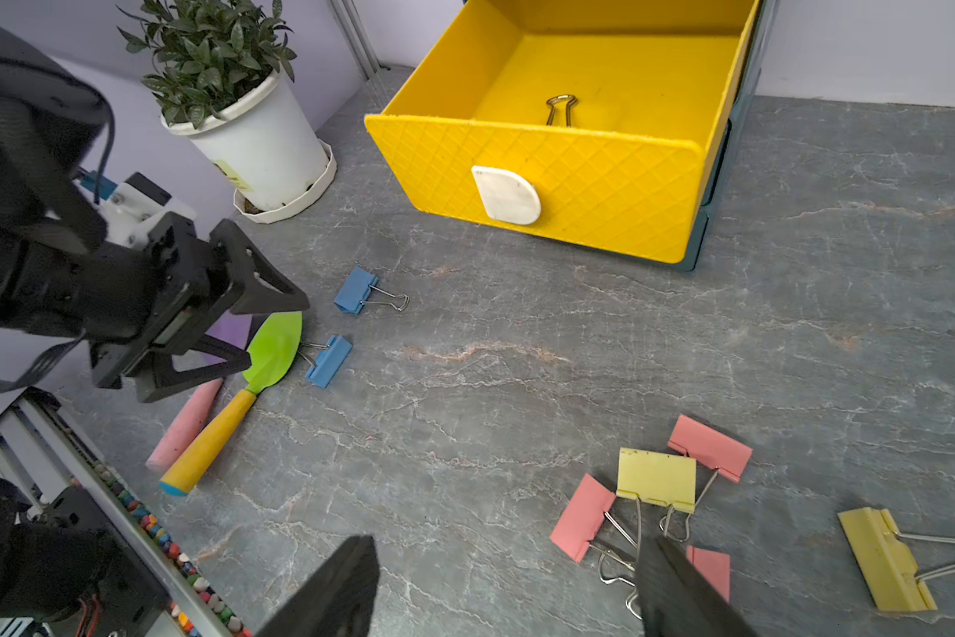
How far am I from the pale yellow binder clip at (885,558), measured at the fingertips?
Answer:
0.27 m
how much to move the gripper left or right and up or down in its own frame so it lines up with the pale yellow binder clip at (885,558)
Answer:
0.22 m right and 0.12 m down
